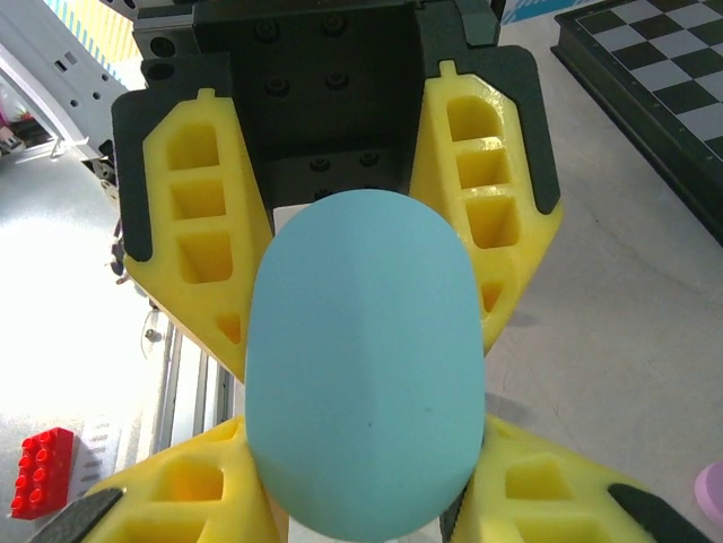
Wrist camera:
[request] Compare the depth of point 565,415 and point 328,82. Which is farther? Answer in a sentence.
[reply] The more distant is point 565,415.
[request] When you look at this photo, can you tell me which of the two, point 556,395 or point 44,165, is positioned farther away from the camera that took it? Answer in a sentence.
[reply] The farther one is point 44,165.
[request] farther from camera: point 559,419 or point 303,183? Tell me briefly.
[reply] Probably point 559,419.
